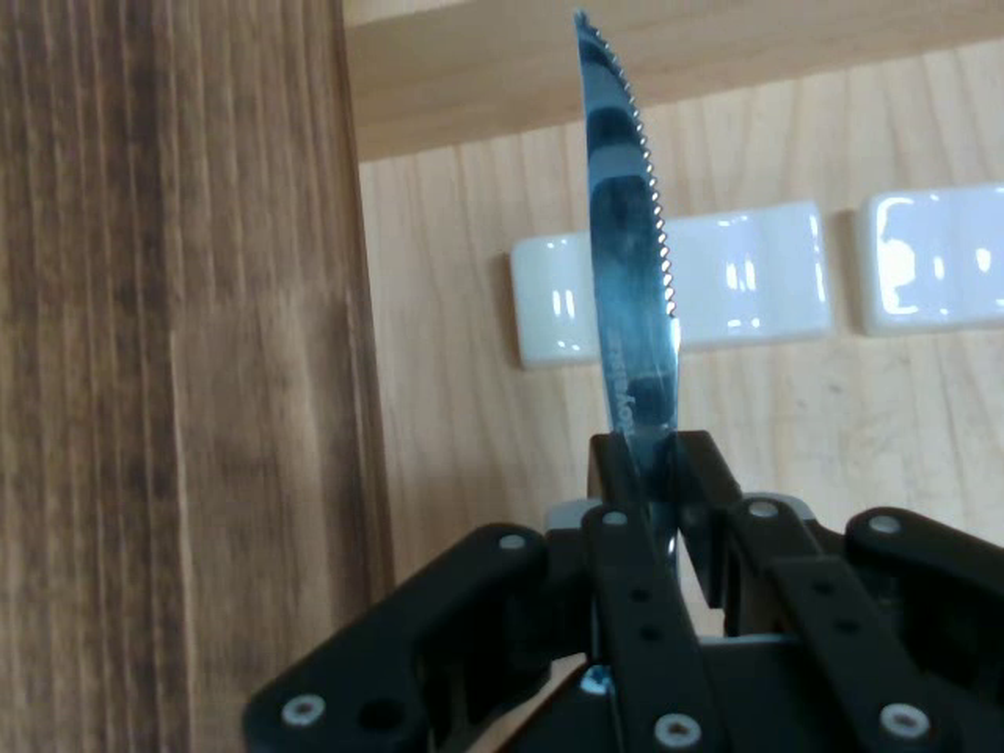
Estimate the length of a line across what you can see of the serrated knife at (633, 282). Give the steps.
True size ≈ 1.6 cm
Edge pixels: (595, 286), (672, 279)
Apparent size = √((672 - 595)² + (286 - 279)²) = 77 px
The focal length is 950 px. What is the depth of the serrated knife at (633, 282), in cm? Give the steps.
Depth = focal length × true size / apparent size = 950 × 1.6 / 77 = 19.7 cm
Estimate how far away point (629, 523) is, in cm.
14.3
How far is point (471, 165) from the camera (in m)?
0.36
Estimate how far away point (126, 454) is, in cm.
24.5
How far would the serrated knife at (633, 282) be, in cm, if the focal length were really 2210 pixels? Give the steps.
Depth = focal length × true size / apparent size = 2210 × 1.6 / 77 = 45.9 cm
